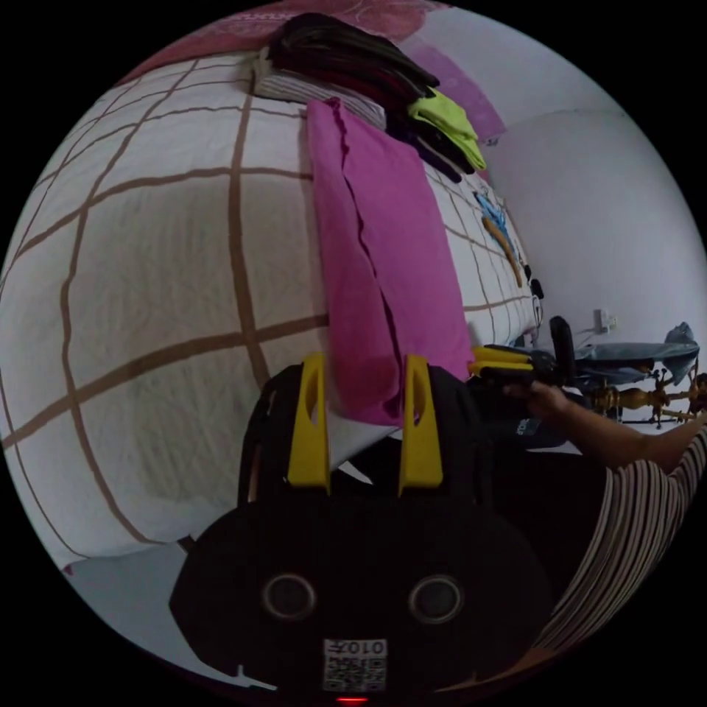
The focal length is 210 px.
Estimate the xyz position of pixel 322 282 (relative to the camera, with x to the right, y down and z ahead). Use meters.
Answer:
(-0.037, -0.085, 0.213)

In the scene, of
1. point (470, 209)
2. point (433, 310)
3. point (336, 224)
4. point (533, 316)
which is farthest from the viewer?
point (533, 316)

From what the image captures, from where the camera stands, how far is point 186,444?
4.94 inches

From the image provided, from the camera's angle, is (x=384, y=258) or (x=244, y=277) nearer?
(x=244, y=277)

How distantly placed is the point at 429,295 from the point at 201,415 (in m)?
0.329

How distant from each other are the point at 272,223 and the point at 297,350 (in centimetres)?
14.4

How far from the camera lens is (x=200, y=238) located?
0.143m

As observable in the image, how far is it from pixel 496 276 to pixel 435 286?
0.502 m

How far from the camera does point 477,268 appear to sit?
1.653ft

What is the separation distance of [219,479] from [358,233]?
0.280 meters

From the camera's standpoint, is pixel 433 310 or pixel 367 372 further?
pixel 433 310

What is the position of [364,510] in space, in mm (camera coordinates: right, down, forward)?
(2, 41, 48)

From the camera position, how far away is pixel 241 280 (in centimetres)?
16.7

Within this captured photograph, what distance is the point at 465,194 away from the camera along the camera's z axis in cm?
59.3

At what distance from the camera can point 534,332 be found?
3.896 ft

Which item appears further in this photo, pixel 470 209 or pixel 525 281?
pixel 525 281

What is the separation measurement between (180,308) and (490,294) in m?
0.707

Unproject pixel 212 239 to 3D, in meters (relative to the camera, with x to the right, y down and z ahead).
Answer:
(-0.139, -0.117, 0.150)

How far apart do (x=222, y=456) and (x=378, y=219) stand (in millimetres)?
332

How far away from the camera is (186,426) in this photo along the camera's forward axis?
0.419 ft

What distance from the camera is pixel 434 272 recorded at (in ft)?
1.054

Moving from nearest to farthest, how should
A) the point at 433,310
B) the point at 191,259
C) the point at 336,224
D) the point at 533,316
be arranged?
the point at 191,259 < the point at 336,224 < the point at 433,310 < the point at 533,316

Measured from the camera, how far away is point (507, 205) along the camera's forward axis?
112.9 centimetres
